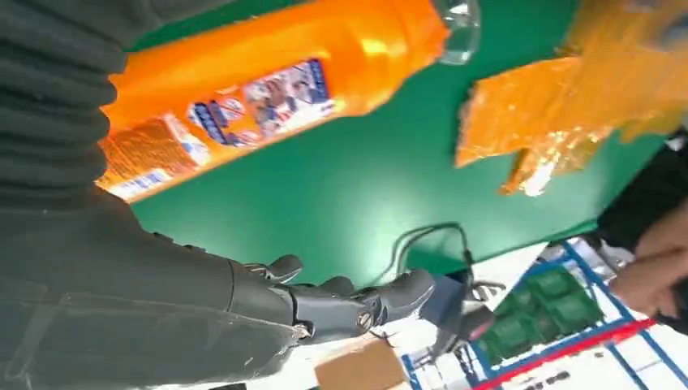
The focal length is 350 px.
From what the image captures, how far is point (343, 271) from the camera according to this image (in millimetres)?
567

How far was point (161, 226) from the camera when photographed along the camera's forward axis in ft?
1.17

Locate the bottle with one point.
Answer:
(268, 90)

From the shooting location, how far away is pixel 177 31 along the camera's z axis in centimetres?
22.5
